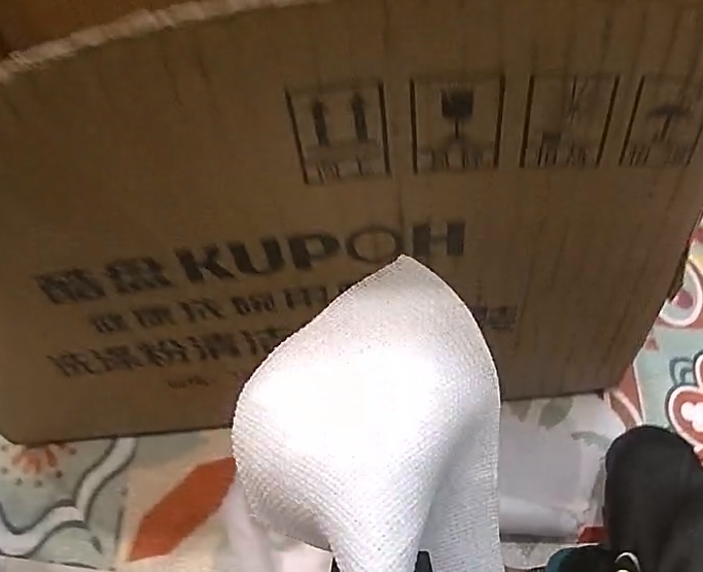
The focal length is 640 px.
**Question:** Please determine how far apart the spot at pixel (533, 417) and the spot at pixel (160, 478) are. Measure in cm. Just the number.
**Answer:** 13.4

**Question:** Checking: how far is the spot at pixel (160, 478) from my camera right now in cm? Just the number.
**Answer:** 21.1

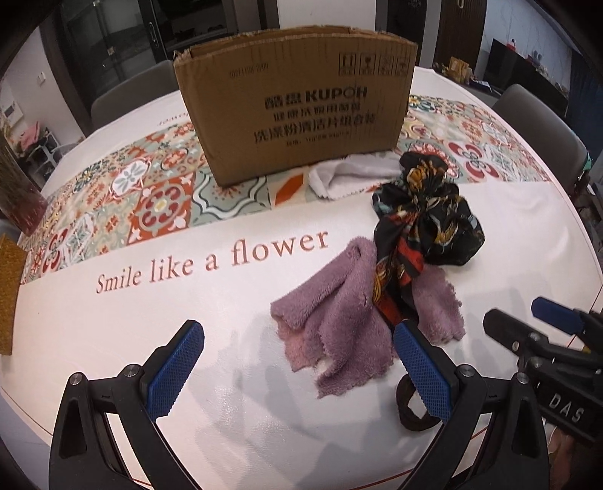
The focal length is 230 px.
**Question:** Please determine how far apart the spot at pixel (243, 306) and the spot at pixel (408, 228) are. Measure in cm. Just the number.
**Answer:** 14.7

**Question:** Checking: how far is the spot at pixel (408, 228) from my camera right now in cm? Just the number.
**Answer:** 16.6

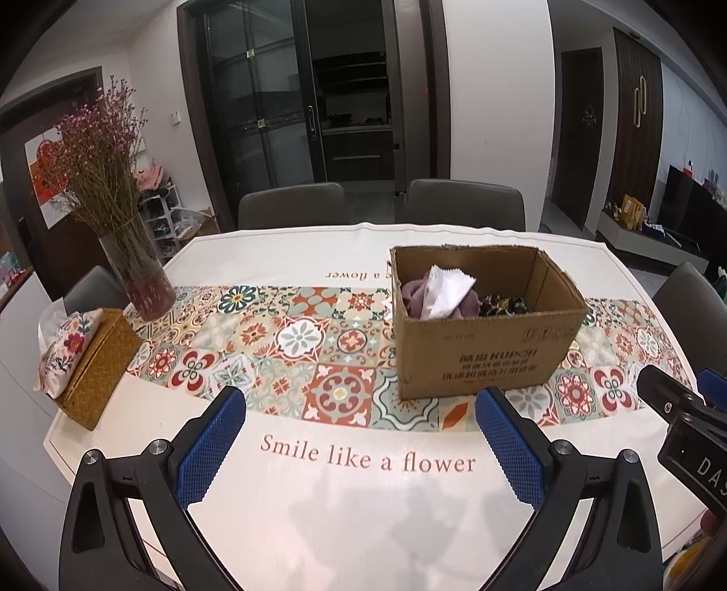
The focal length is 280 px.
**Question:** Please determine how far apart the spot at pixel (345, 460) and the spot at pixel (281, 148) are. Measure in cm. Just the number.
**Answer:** 176.7

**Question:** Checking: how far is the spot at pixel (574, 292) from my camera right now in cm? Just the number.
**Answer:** 28.0

